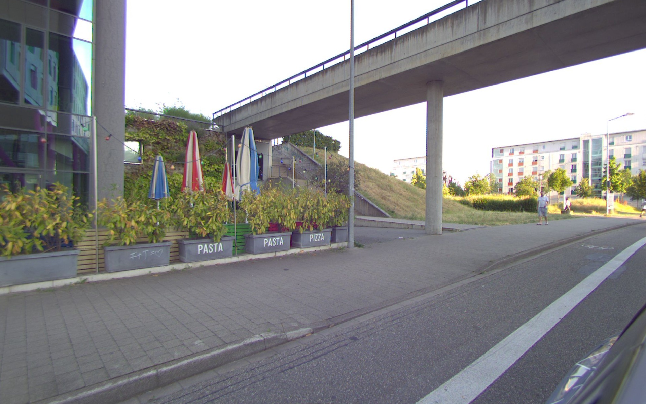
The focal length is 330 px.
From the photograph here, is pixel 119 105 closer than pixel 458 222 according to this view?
Yes

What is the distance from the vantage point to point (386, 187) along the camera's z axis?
26.8m

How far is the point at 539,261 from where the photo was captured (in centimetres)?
761

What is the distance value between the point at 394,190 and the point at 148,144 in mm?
17945

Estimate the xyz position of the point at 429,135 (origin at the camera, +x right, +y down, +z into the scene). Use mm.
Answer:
(4152, -2247, 12482)

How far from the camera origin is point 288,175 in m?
22.5

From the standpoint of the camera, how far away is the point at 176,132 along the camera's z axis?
19.5 metres

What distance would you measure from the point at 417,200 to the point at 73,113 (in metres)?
22.2

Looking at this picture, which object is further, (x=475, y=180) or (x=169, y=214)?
(x=475, y=180)

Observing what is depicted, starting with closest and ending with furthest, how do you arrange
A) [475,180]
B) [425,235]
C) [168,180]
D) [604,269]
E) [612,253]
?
[604,269], [612,253], [425,235], [168,180], [475,180]

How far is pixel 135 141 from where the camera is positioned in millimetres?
18417

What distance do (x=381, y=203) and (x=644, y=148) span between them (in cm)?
9121

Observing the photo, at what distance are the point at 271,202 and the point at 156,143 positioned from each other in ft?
46.3

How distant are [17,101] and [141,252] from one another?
31.8ft

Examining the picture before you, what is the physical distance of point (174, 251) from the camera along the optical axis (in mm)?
6636

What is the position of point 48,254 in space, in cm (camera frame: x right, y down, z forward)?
(-397, 79, 491)

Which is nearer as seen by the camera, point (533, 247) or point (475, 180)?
point (533, 247)

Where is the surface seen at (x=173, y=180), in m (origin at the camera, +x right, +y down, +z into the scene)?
(-8.38, -0.97, 19.23)

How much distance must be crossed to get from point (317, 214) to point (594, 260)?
659cm

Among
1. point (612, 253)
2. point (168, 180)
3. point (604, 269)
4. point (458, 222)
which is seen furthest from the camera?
point (168, 180)

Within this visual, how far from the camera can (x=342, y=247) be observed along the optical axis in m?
8.65

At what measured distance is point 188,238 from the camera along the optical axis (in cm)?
674

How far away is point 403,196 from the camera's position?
2594 cm
